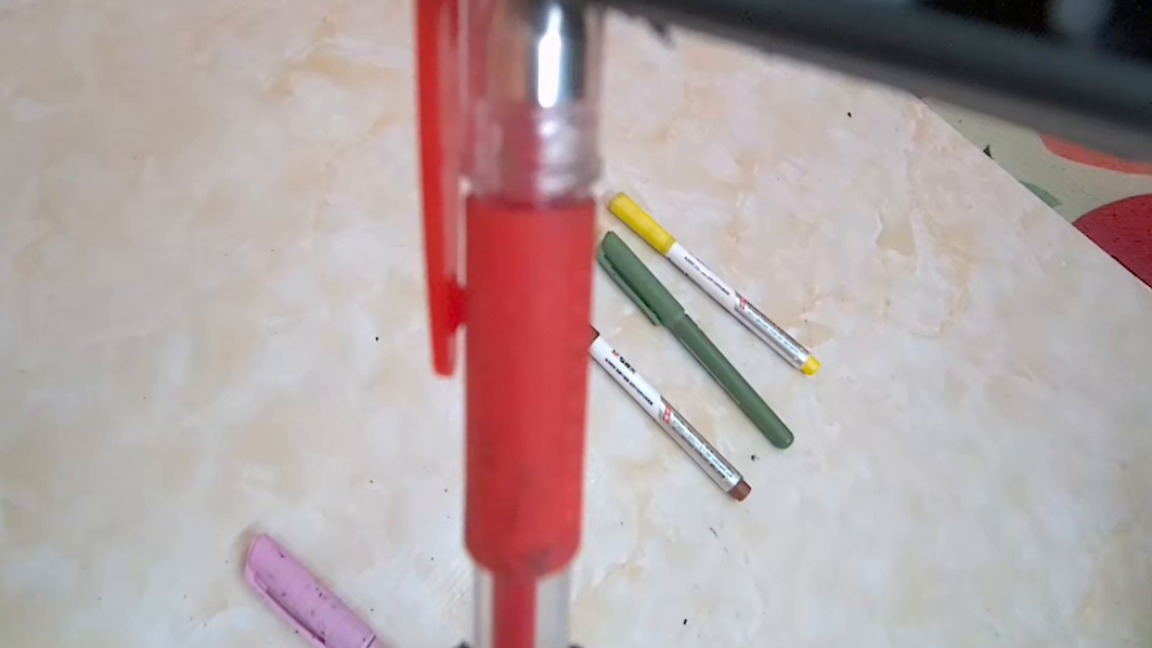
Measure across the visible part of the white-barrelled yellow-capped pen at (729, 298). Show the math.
True span ≈ 14.3 cm
Endpoints: (613, 198), (816, 373)
Apparent span = √((816 − 613)² + (373 − 198)²) = 268 px
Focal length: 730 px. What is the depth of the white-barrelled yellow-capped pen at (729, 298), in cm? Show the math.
Depth = focal length × true span / apparent span = 730 × 14.3 / 268 = 39.0 cm
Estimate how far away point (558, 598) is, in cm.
6.6
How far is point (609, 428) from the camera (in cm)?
35.8
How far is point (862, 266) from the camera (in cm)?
45.7
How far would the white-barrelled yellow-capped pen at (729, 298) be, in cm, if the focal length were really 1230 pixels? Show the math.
Depth = focal length × true span / apparent span = 1230 × 14.3 / 268 = 65.6 cm
